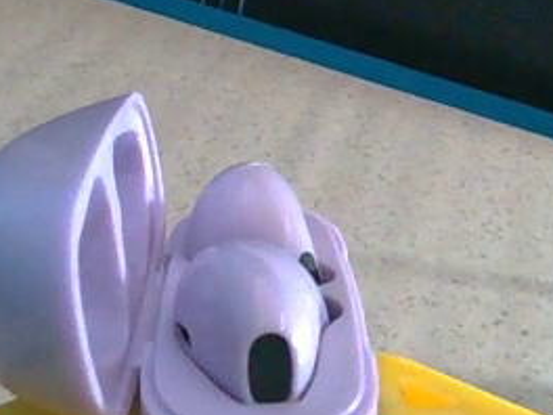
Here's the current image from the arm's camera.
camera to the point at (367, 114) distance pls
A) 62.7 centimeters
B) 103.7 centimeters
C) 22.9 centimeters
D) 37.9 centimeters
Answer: A
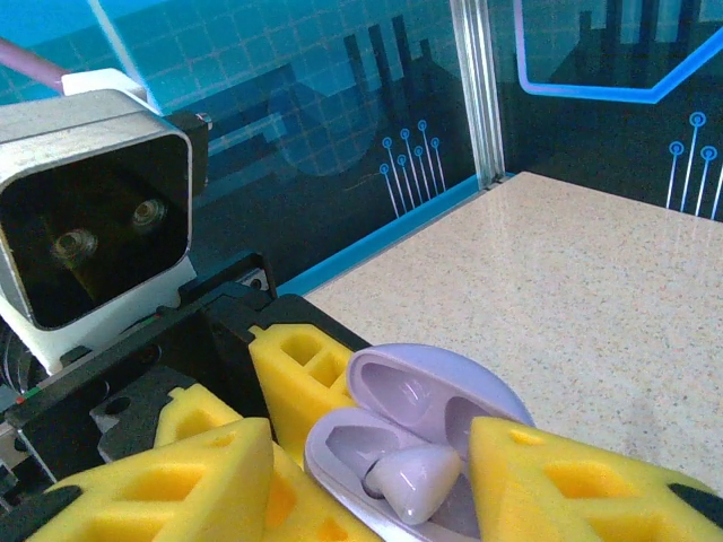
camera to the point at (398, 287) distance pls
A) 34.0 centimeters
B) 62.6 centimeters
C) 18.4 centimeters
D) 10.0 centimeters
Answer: B
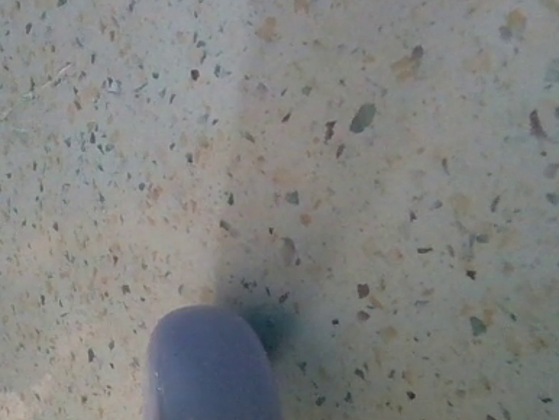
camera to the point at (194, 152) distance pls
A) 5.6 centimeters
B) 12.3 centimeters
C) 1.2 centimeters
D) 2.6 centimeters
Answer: B
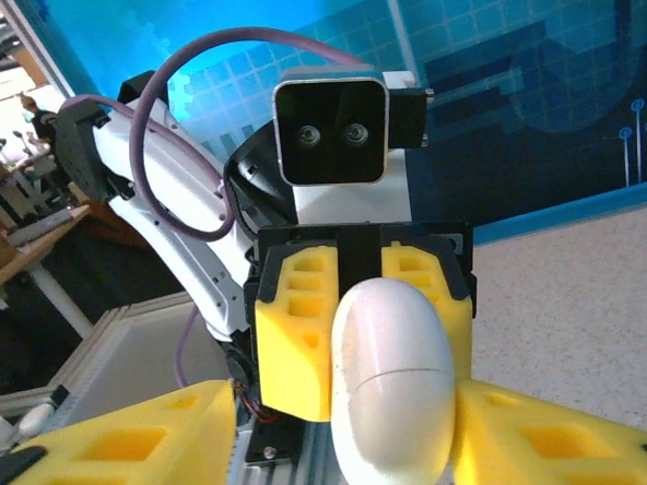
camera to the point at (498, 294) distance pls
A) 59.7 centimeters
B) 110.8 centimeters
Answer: A
